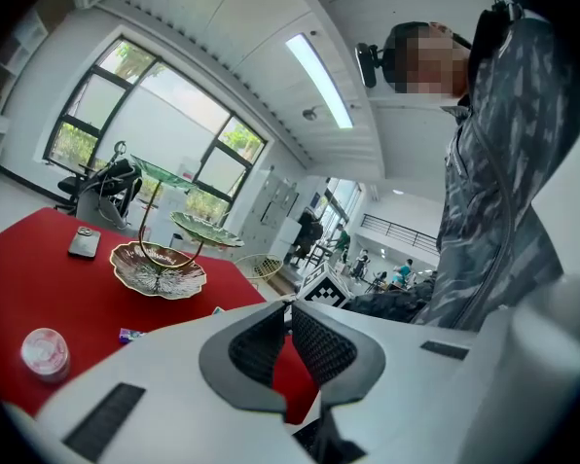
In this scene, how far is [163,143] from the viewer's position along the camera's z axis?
168.8cm

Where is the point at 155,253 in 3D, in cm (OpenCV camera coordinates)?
(-40.0, 6.7, 34.5)

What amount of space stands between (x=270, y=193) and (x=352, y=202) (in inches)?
117.92

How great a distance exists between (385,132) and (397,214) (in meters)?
3.471

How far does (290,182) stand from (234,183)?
117.0cm

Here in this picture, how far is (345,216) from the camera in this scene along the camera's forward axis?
14.178ft

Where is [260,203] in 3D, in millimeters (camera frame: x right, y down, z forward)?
(-534, -507, 2579)

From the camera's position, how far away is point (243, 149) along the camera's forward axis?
2640 mm

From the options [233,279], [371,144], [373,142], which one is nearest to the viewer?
[233,279]

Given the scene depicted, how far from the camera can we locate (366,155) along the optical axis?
233.1cm

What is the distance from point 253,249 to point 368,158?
2812mm

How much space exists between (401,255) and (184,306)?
502.9 cm

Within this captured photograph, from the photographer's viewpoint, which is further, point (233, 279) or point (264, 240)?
point (264, 240)

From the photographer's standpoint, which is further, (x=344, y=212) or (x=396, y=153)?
(x=344, y=212)

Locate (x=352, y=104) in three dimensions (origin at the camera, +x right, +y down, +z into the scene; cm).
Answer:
(83.3, -167.0, 146.7)

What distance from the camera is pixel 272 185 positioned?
2607 millimetres

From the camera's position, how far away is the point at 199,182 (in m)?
2.335

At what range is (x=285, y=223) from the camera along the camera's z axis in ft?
10.270

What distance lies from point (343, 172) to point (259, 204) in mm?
1861

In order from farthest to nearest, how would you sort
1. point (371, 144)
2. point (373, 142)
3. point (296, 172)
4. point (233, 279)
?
1. point (296, 172)
2. point (371, 144)
3. point (373, 142)
4. point (233, 279)

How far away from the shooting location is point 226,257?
2.545 metres

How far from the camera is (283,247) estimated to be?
131.77 inches

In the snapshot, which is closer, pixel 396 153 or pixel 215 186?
pixel 396 153
